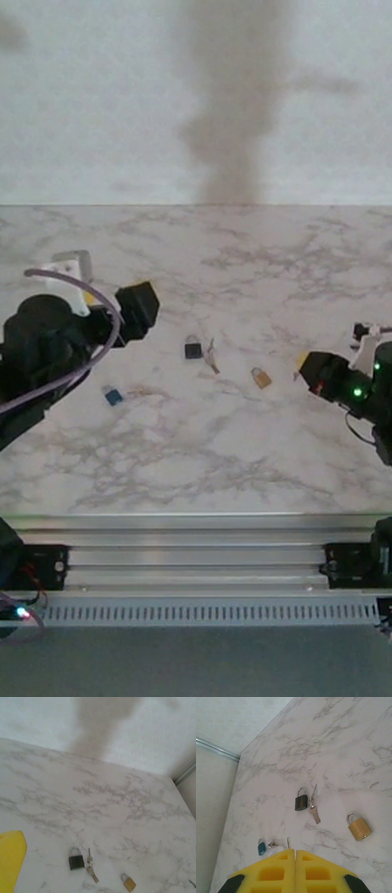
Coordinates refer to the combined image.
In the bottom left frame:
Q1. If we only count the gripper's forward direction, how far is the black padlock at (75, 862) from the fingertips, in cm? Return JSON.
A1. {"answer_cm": 17.8}

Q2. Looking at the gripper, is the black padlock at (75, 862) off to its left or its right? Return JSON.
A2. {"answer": "left"}

